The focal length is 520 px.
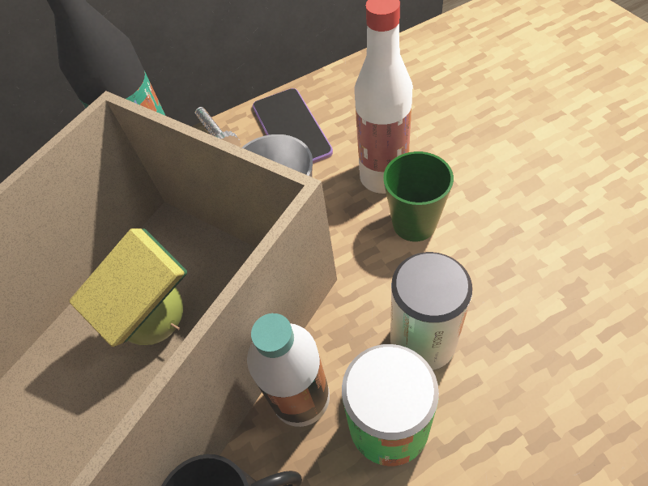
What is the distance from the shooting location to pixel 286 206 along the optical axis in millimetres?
487

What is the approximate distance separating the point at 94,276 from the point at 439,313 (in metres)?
0.311

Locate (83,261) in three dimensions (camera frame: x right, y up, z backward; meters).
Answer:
(-0.269, -0.020, -0.584)

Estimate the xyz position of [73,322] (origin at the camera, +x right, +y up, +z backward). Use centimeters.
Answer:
(-27.8, -8.8, -58.0)

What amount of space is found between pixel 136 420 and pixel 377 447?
18.4 cm

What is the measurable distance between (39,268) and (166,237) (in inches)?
5.63

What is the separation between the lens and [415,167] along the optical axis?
573mm

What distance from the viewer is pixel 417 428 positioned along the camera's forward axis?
0.382m

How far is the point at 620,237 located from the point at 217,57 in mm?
768

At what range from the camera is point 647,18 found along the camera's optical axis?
2.131 m

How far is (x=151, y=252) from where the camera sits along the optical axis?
0.472m

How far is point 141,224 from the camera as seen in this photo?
64.2 cm

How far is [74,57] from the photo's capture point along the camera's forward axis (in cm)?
51.0

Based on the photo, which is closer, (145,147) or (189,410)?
(189,410)

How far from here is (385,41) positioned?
47.8cm

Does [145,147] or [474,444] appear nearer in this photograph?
[474,444]

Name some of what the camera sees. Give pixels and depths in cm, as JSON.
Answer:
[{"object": "can", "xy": [390, 403], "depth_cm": 39.1}, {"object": "phone", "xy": [292, 121], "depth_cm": 71.1}, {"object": "bottle", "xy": [381, 95], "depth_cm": 51.7}, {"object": "cup", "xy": [417, 186], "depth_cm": 59.4}]

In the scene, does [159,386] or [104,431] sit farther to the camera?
[104,431]
